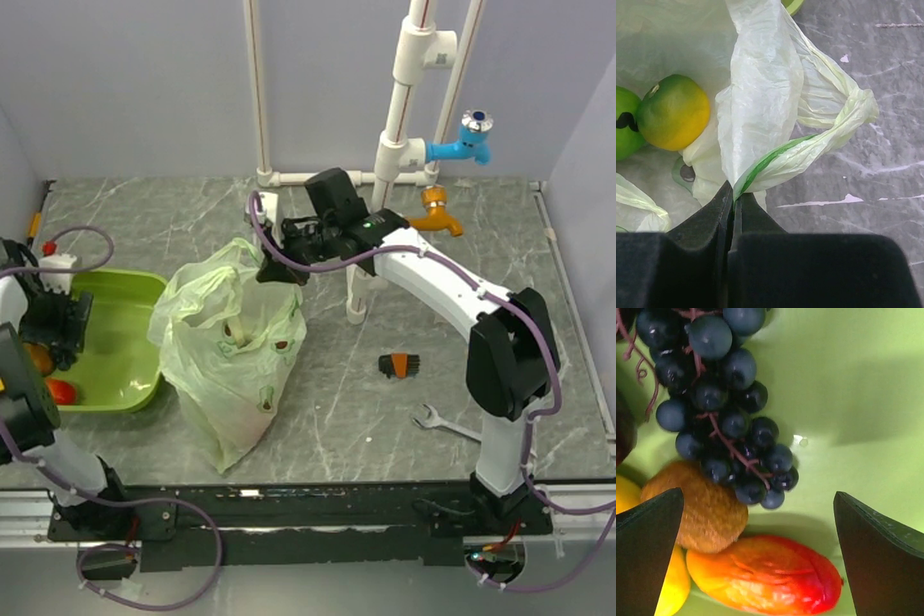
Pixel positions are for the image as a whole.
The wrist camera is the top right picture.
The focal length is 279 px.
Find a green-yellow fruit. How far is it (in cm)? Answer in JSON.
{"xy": [673, 111], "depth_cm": 25.3}
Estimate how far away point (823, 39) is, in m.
0.362
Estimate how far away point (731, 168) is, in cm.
13.0
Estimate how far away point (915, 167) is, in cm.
33.3
